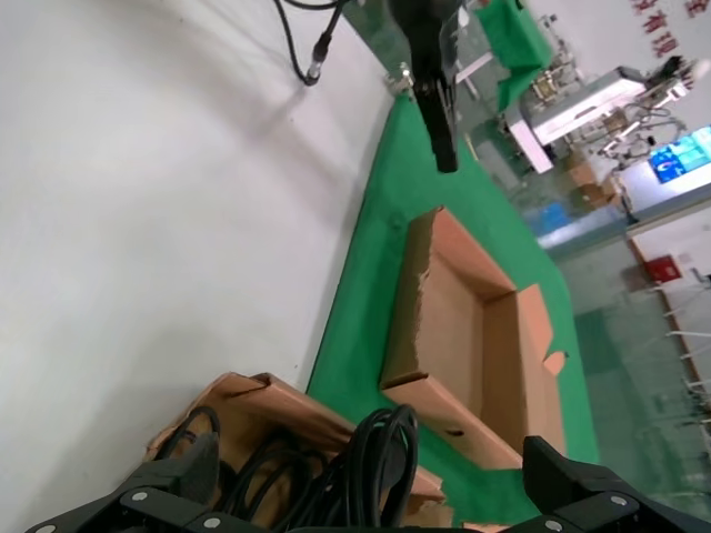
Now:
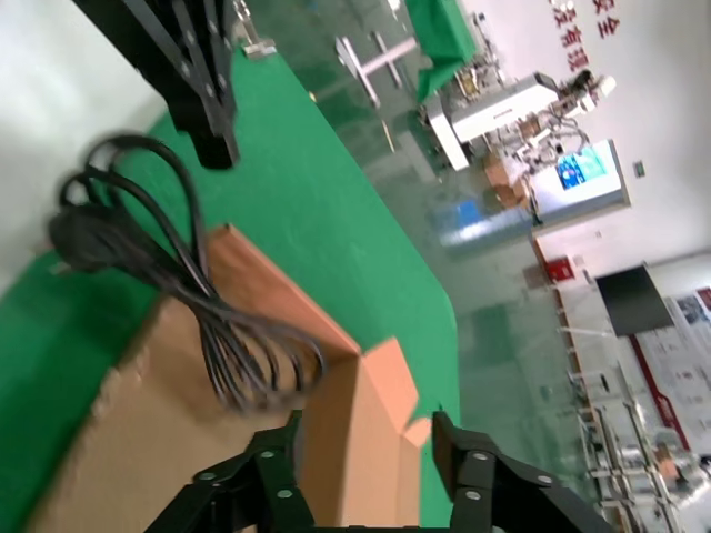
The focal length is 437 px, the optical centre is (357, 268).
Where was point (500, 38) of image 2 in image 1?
[575, 36]
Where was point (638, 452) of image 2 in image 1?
out of view
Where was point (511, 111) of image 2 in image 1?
[595, 108]
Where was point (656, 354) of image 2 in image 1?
out of view
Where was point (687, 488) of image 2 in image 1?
out of view
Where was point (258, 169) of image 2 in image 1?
[427, 170]
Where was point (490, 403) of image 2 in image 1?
[597, 403]
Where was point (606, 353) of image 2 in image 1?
out of view
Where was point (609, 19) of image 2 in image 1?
out of view
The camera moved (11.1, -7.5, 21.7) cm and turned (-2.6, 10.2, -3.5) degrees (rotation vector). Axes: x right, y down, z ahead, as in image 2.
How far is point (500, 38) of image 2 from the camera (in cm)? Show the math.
In image 1: (575, 36)
Lens distortion: small
Without the rotation = (575, 36) rotated by (2.6, -10.2, 3.5) degrees = (502, 39)
Disparity in x = 502 - 500 = 2 px, too small to triangulate
Estimated depth ~ 460.2 cm
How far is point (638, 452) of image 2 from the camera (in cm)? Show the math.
In image 1: out of view, so can't triangulate
Estimated depth ~ 413.5 cm
